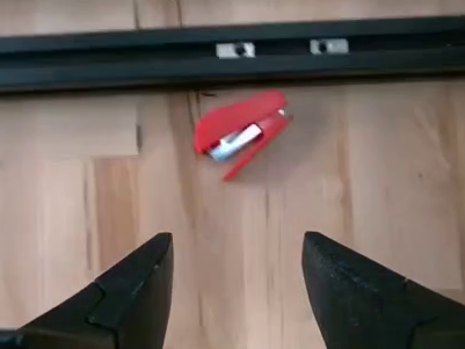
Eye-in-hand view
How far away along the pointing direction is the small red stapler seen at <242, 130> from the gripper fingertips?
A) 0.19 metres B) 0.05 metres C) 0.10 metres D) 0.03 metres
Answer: B
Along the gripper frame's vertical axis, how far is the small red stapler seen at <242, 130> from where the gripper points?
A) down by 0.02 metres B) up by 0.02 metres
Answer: B
